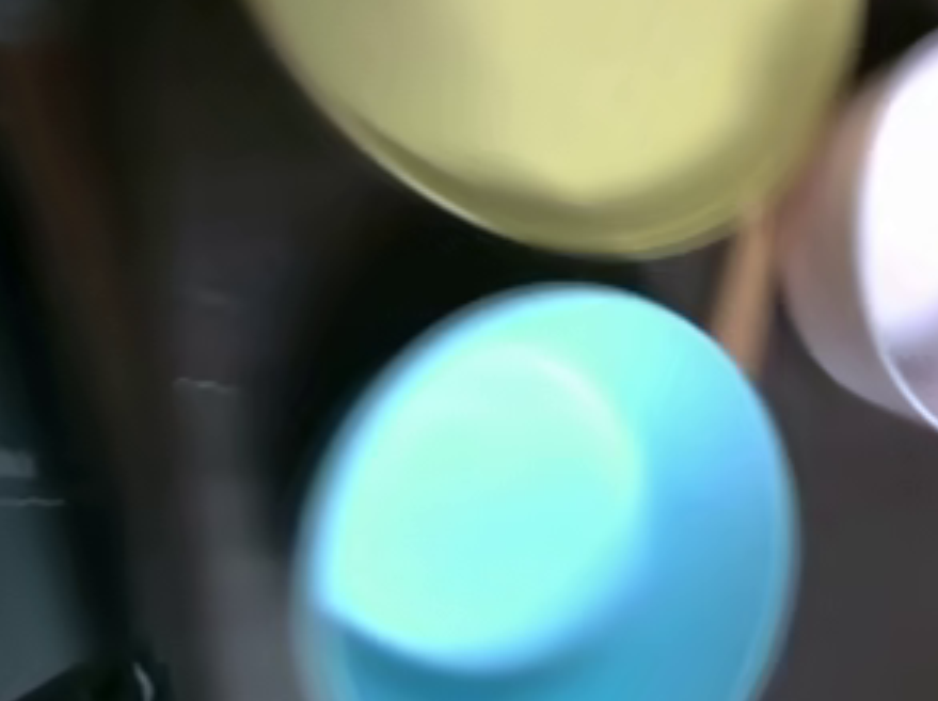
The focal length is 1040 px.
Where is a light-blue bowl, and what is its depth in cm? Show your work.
Location: (552, 504)
Edge pixels: (299, 566), (792, 566)
Apparent span = 792 - 299 = 493 px
True span ~ 11.7 cm
Distance from the camera = focal length * true span / apparent span = 1040 * 11.7 / 493 = 24.7 cm
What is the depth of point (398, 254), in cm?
25.3
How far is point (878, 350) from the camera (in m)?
0.277
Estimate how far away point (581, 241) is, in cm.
27.0
